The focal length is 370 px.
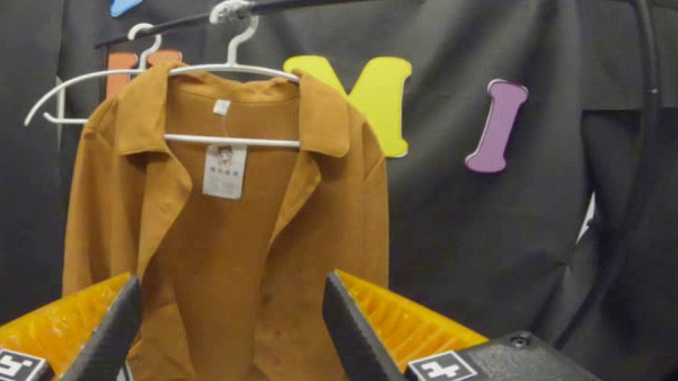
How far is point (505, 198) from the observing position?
3.271 feet

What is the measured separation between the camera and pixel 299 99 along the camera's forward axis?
428mm

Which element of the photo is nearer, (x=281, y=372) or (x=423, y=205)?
(x=281, y=372)

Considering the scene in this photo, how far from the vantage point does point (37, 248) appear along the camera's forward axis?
936 millimetres

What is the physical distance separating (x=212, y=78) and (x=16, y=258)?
43.56 inches

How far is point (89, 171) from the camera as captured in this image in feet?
1.201

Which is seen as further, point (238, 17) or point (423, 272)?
point (423, 272)

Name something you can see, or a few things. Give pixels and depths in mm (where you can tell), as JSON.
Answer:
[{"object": "white hanger", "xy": [231, 64]}, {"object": "brown collared jacket", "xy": [231, 255], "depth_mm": 455}]

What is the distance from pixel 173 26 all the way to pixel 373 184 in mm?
367

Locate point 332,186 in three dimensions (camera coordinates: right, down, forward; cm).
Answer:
(-0.7, -0.5, 42.3)

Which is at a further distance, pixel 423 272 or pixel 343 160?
pixel 423 272

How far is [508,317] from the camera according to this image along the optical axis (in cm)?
108.8

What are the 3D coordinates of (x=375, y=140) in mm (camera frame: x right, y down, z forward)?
(46, -68, 449)

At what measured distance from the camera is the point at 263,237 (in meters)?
0.454

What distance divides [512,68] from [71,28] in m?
1.441

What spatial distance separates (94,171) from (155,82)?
0.487ft

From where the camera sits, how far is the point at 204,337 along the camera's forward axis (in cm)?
47.3

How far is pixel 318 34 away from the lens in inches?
35.88
